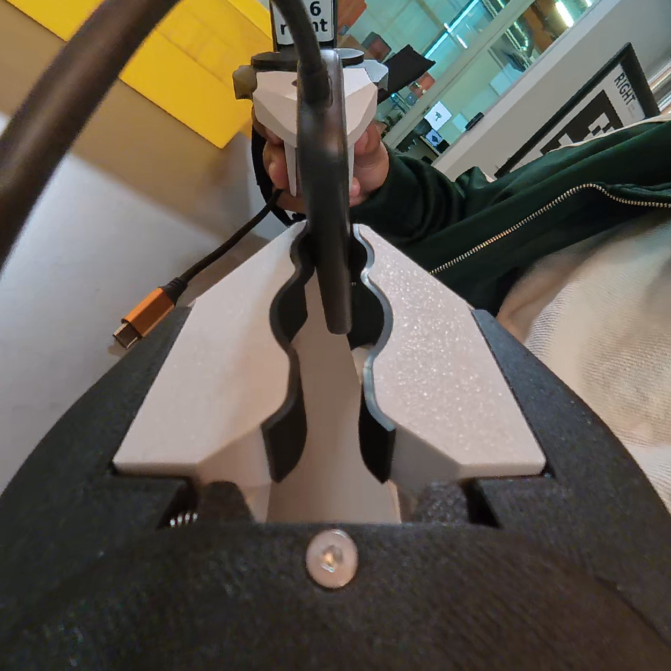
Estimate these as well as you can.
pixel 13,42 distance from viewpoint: 9.5 inches
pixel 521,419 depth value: 2.9 inches
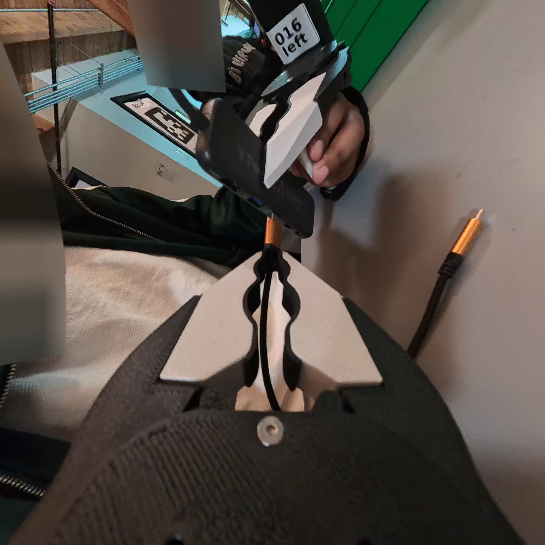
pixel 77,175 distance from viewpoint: 42.1 inches
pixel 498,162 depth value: 5.3 inches
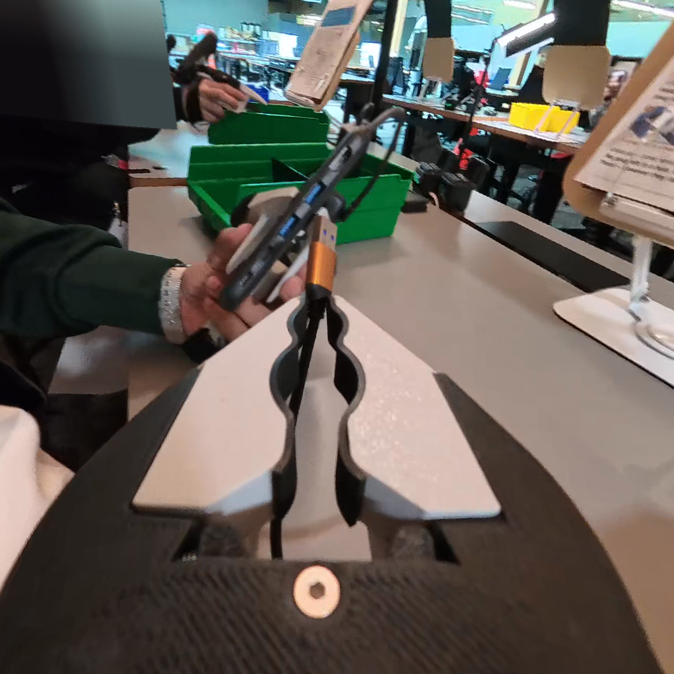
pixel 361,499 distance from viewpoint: 2.9 inches
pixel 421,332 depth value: 16.4 inches
